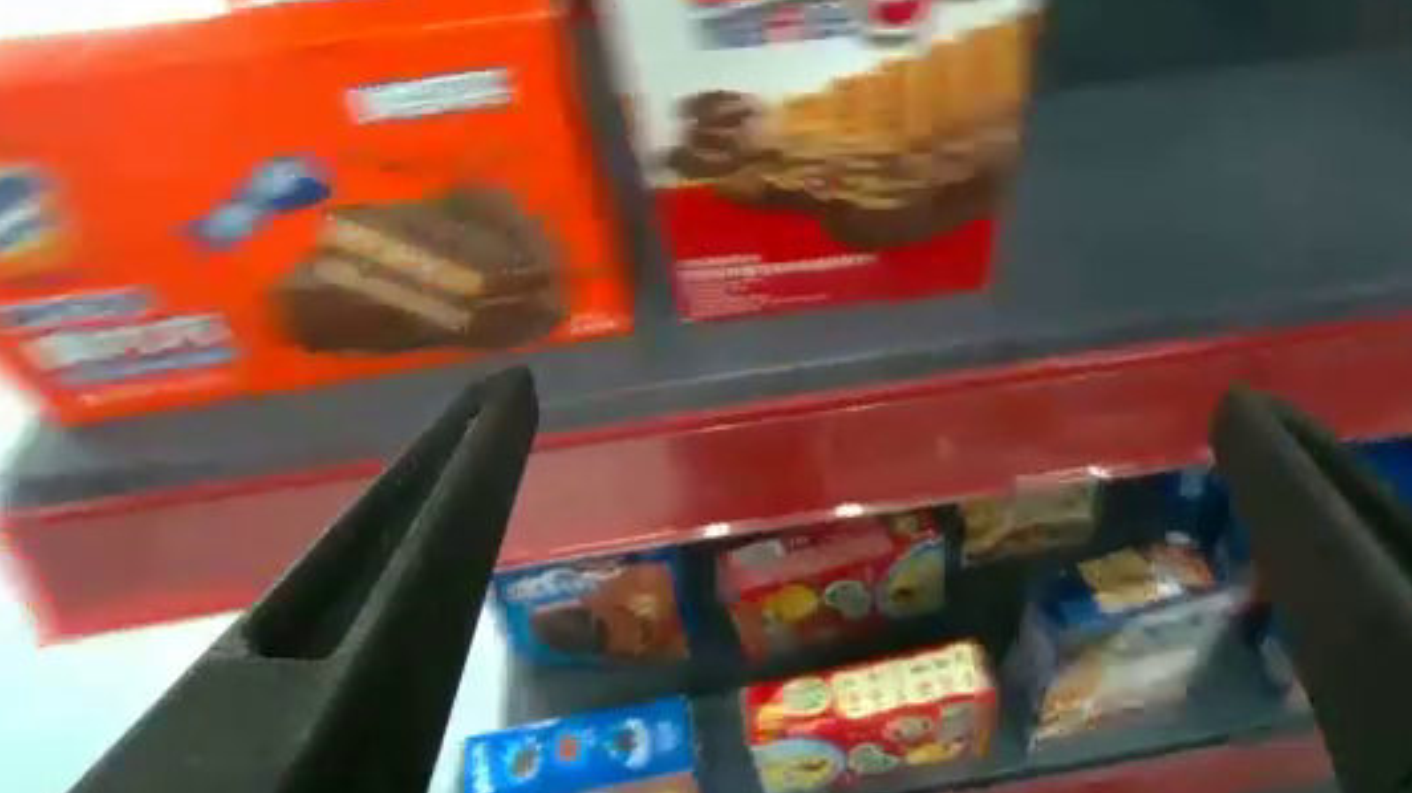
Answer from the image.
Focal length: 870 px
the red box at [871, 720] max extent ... 5.5 inches
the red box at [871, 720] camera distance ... 19.5 inches
